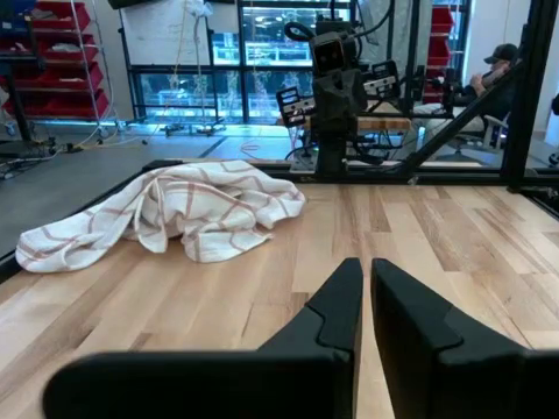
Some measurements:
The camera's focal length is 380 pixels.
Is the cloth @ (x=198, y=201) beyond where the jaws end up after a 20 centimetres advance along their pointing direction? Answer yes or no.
yes
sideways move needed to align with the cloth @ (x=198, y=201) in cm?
19.3 centimetres left
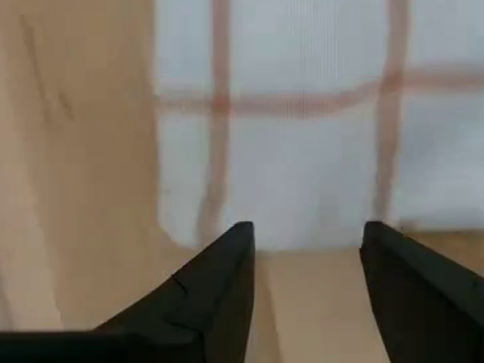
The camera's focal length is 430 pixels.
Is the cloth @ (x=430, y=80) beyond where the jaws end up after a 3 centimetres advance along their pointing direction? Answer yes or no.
yes
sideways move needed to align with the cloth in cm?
4.1 centimetres right
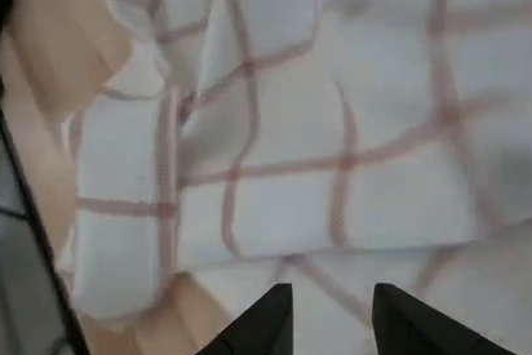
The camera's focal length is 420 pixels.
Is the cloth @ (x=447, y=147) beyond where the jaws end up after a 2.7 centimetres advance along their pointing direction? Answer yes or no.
yes
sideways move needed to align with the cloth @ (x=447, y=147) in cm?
4.0 centimetres right
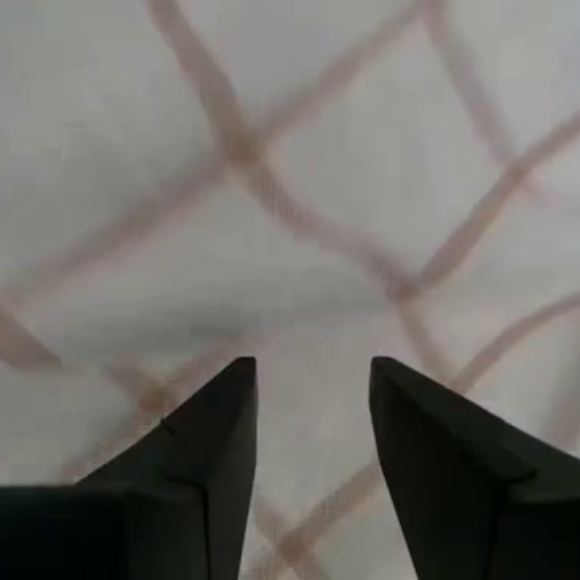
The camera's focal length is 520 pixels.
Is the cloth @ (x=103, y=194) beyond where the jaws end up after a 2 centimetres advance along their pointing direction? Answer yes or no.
no
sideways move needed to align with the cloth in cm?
4.3 centimetres left
